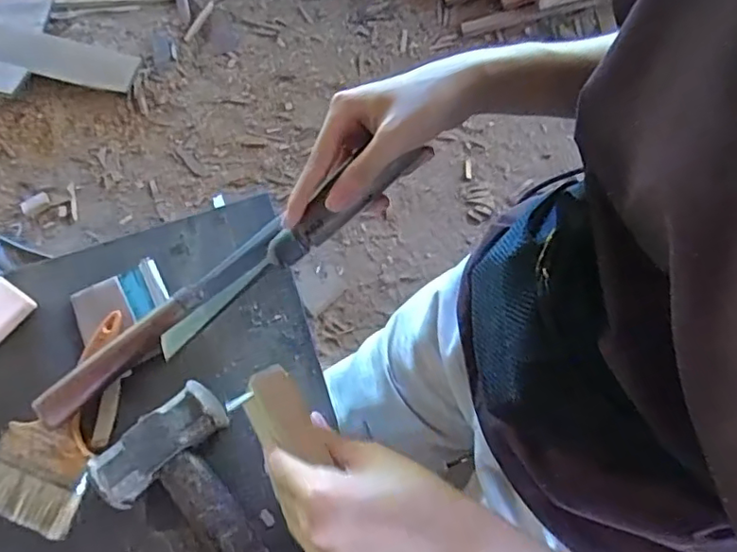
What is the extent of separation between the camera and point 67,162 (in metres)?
1.562

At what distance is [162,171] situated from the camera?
152.9 centimetres

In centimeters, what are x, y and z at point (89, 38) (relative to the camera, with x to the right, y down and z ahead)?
(-80.6, -68.7, 166.9)

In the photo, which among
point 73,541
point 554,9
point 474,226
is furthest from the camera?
point 554,9

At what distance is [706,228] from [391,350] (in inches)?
14.20

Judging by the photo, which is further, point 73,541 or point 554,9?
point 554,9

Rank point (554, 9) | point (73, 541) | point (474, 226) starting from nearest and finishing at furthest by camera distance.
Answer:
point (73, 541) < point (474, 226) < point (554, 9)

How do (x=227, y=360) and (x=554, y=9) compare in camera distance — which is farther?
(x=554, y=9)

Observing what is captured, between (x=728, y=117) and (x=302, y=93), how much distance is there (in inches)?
55.45

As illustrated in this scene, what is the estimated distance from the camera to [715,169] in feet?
0.894

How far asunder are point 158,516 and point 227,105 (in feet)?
4.287

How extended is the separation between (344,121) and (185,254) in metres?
0.276

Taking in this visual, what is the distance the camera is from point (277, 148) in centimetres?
152.5

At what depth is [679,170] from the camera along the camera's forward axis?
288mm

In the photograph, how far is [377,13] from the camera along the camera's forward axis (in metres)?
1.665

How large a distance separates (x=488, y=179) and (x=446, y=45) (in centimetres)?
48.1

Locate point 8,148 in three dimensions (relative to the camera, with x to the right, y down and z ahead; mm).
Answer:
(-989, -349, 1587)

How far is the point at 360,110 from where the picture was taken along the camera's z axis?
0.372 metres

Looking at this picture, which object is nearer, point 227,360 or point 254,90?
point 227,360

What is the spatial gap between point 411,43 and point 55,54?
0.999 metres

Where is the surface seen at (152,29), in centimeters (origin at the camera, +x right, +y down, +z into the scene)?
(-63.2, -72.2, 169.3)

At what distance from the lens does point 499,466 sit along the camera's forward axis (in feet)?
1.694

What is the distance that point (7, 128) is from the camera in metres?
1.604
